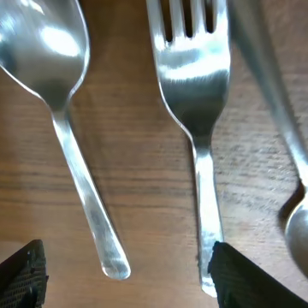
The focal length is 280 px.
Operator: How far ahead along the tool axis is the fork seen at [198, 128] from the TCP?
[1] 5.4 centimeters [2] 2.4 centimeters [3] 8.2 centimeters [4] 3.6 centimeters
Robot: 4
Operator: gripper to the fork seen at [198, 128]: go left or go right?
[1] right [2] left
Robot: 1
